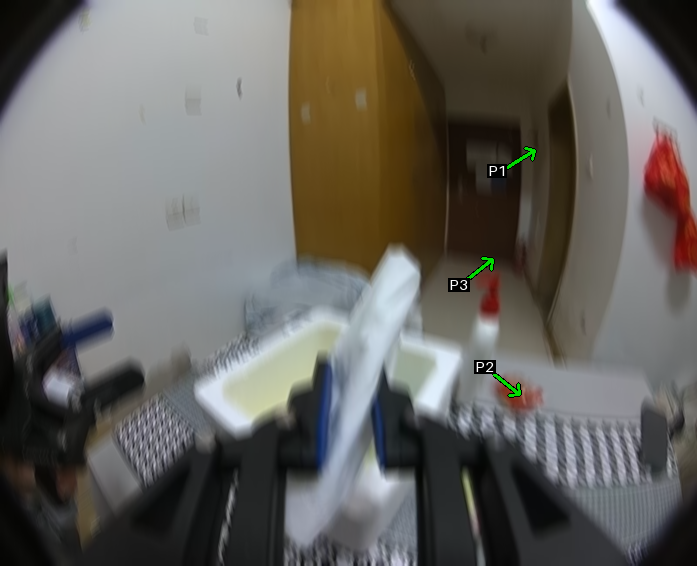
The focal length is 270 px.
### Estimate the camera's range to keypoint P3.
about 339.2 cm

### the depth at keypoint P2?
about 33.1 cm

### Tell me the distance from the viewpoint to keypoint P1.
about 240.6 cm

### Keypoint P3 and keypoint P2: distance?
about 360.4 cm

